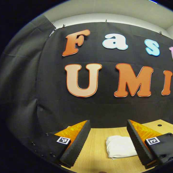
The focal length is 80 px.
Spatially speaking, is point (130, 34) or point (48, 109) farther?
point (48, 109)

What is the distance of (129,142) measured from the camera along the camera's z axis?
30.8 centimetres

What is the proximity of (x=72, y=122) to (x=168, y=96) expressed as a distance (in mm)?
999

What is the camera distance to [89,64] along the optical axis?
0.535m

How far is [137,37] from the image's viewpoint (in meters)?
0.425

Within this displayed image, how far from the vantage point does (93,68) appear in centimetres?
53.4

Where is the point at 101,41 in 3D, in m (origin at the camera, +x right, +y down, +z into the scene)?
(0.085, -0.403, 0.500)

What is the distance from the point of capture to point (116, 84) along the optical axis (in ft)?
1.717

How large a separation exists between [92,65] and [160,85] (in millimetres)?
626

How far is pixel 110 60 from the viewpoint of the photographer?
507 mm

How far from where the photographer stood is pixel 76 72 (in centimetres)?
56.4

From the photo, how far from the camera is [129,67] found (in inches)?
18.86

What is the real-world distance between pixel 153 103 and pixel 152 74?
304 millimetres

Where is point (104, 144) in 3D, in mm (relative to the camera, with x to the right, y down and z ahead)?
(76, 424, 348)

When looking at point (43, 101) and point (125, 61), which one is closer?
point (125, 61)

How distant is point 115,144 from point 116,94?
40.4cm

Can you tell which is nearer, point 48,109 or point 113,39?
point 113,39

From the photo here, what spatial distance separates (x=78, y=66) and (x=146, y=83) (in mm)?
550

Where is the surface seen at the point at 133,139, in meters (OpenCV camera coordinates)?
(0.058, 0.086, 0.069)

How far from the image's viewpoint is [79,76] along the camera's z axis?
56.5cm

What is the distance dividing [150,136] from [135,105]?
1.883 feet
